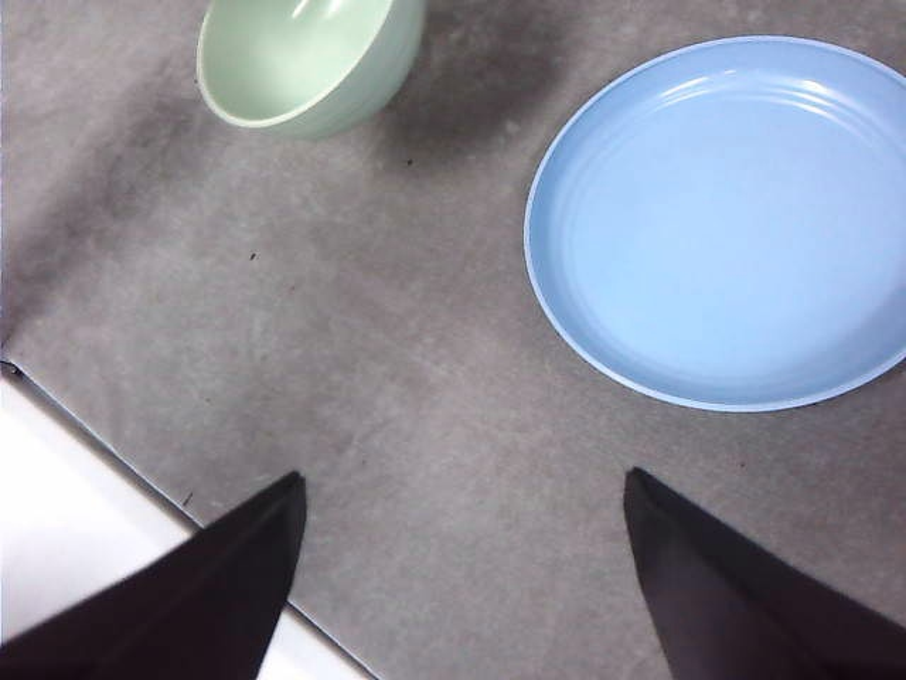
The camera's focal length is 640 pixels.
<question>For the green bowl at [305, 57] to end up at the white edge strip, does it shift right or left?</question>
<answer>left</answer>
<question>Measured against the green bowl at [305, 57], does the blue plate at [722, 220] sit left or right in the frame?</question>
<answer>right</answer>
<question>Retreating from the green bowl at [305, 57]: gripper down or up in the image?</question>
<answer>down</answer>
